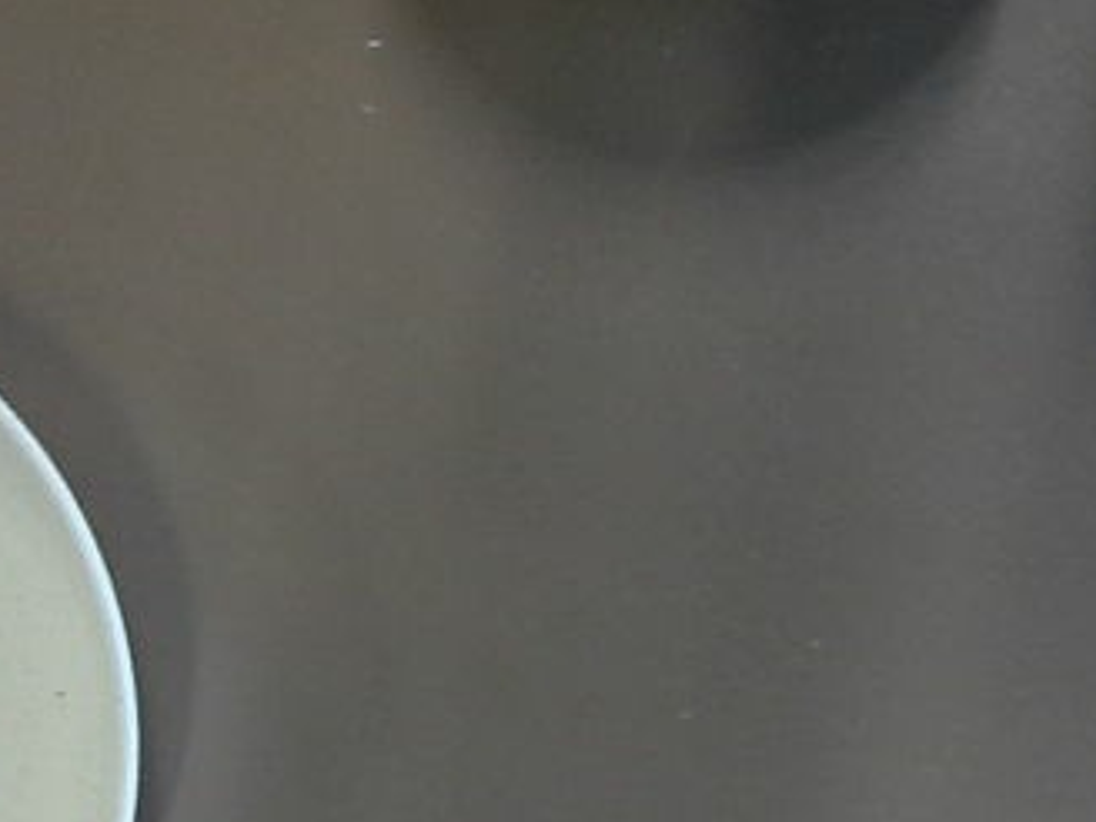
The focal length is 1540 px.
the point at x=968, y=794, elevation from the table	0 millimeters
